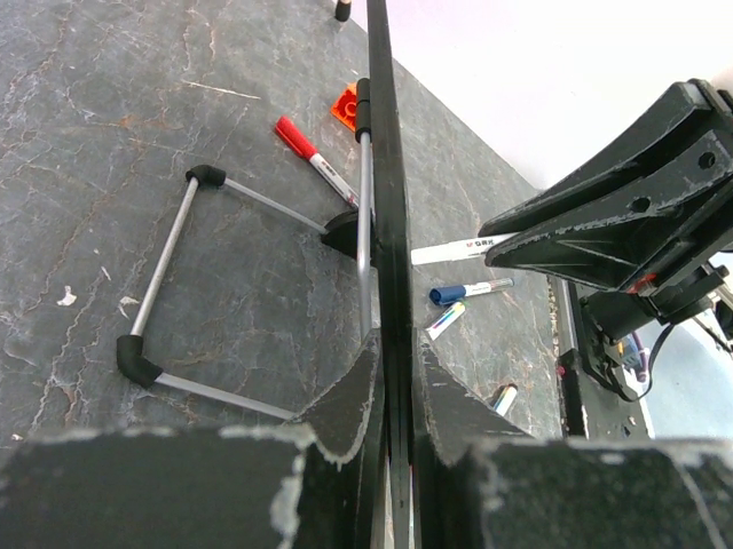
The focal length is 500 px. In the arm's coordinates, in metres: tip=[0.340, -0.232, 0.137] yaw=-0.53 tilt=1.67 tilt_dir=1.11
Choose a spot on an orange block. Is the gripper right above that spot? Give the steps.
Orange block: pixel (344, 108)
Where the gripper would land: (231, 486)
Error right in the image ≈ 0.015 m
Error up in the image ≈ 0.378 m
Image right, in the arm's axes = (cos(yaw), sin(yaw)) = (cos(-0.53), sin(-0.53)) = (0.863, -0.506)
Image up, in the arm's axes = (-sin(yaw), cos(yaw)) = (0.506, 0.863)
Move = error right × image right + error up × image up = 0.015 × (0.863, -0.506) + 0.378 × (0.506, 0.863) = (0.204, 0.319) m
New position = tip + move = (0.340, -0.232) + (0.204, 0.319) = (0.544, 0.087) m
Length of the move = √(0.204² + 0.319²) = 0.379 m
Lined up (within 0.02 m)? 0.379 ≥ 0.02, so no
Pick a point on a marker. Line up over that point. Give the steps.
Marker: pixel (458, 308)
Where the gripper would land: (231, 486)
Error right in the image ≈ 0.153 m
Error up in the image ≈ 0.190 m
Image right, in the arm's axes = (cos(yaw), sin(yaw)) = (cos(-0.53), sin(-0.53)) = (0.863, -0.506)
Image up, in the arm's axes = (-sin(yaw), cos(yaw)) = (0.506, 0.863)
Move = error right × image right + error up × image up = 0.153 × (0.863, -0.506) + 0.190 × (0.506, 0.863) = (0.228, 0.087) m
New position = tip + move = (0.340, -0.232) + (0.228, 0.087) = (0.568, -0.145) m
Length of the move = √(0.228² + 0.087²) = 0.244 m
Lined up before the move (within 0.02 m)? 0.244 ≥ 0.02, so no
